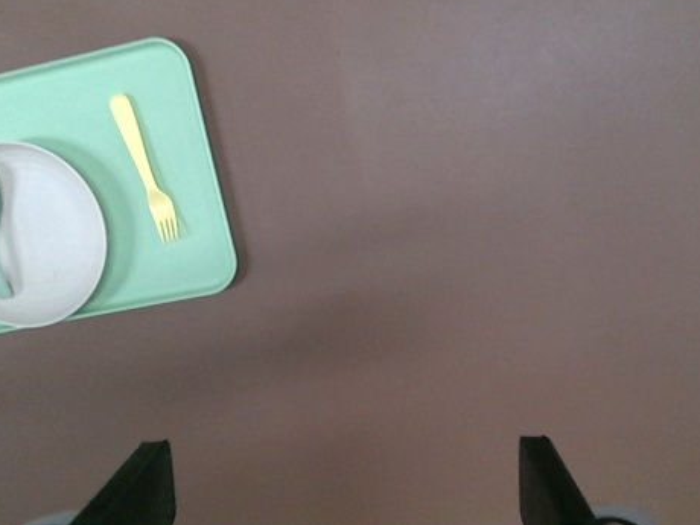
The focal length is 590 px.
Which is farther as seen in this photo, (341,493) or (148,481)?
(341,493)

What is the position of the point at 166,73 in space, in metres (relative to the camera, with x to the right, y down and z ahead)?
(-0.184, -0.191, 0.595)

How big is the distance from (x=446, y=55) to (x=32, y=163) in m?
0.445

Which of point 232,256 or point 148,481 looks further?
point 232,256

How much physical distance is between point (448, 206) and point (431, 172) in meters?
0.038

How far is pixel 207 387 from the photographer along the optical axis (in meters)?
0.667

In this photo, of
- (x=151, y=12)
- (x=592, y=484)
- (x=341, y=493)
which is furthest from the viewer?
(x=341, y=493)

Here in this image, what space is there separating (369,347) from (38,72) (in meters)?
0.446

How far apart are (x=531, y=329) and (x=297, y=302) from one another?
0.805 ft

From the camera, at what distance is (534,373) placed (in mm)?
609

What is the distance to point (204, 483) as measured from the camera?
69.4 cm

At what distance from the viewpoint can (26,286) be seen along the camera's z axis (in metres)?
0.666

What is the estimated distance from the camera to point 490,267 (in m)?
0.591

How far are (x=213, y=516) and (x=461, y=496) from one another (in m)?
0.286

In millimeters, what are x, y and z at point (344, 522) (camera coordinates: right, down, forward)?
(-5, 293, 679)

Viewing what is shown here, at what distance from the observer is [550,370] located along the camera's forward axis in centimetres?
60.6

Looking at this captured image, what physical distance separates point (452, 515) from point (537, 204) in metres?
0.355

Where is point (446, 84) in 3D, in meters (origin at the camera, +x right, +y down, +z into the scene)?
(0.094, -0.173, 0.559)

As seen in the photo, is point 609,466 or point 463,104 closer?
point 463,104

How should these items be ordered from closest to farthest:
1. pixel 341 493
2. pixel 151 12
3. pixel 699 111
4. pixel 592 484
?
pixel 699 111 → pixel 151 12 → pixel 592 484 → pixel 341 493

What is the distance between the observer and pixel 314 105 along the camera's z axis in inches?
22.93

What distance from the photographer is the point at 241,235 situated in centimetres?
62.3

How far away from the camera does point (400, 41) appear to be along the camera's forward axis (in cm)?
55.7
